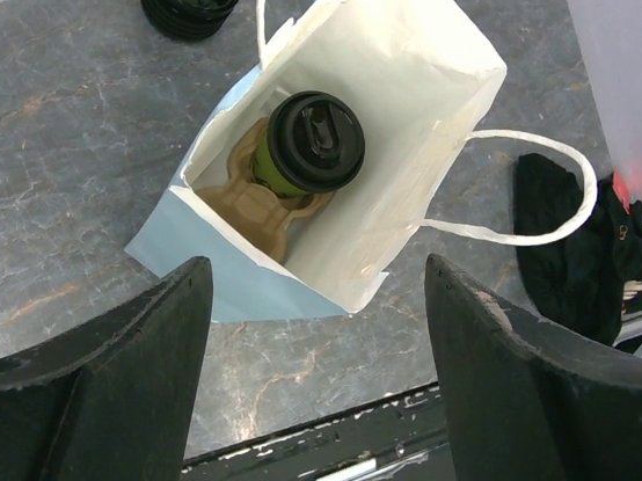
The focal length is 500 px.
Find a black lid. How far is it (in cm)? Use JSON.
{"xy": [316, 144], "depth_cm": 41.5}
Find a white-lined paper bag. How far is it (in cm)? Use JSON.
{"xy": [385, 46], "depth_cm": 38.4}
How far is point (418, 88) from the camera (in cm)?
39.2
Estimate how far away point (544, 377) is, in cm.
7.0
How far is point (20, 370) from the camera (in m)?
0.070
